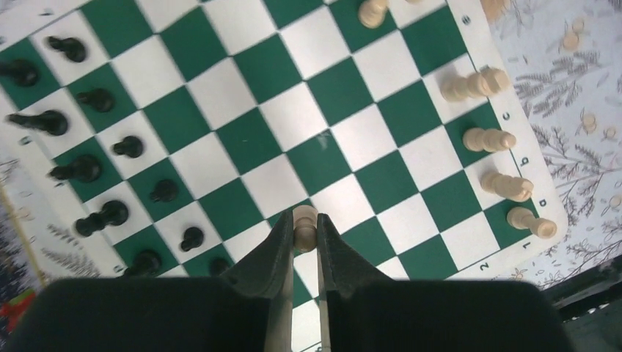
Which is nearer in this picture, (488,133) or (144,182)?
(488,133)

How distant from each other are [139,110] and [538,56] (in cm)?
28.5

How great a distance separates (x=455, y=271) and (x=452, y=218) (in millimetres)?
44

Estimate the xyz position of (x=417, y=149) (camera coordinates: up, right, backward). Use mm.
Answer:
(22, 77, -230)

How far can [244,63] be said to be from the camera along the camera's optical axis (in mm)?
215

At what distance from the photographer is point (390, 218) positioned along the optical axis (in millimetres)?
238

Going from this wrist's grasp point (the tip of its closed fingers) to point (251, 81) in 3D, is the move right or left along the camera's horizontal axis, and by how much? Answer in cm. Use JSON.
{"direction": "left", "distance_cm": 4.0}

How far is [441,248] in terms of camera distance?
0.243 meters

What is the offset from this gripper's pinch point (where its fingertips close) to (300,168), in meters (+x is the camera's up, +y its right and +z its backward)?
(0.027, -0.007, -0.079)

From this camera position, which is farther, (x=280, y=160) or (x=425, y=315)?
(x=280, y=160)

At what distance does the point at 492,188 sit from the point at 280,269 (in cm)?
20.4

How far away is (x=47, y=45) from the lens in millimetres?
208

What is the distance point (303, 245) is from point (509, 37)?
0.215m

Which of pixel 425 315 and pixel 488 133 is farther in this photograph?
pixel 488 133

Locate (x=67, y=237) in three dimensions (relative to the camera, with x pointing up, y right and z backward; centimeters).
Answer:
(-4.3, -18.2, -23.1)

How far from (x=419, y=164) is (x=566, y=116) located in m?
0.116

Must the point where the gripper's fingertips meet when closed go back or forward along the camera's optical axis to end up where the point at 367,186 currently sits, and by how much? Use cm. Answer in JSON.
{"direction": "forward", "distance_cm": 8.4}

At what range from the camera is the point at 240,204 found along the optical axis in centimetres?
23.1

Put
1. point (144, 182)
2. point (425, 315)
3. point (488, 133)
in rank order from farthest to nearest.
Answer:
point (144, 182) → point (488, 133) → point (425, 315)

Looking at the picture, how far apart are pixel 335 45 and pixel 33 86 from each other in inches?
8.18

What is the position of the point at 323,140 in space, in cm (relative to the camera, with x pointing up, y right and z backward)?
(2.8, 0.7, -22.6)

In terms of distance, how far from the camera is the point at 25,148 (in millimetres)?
219

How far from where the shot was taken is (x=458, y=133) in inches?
9.02

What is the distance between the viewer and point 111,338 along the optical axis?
30 mm

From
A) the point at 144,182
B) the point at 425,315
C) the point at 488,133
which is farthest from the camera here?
the point at 144,182

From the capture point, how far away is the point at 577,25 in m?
0.221

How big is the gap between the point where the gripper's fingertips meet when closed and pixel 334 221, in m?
0.089
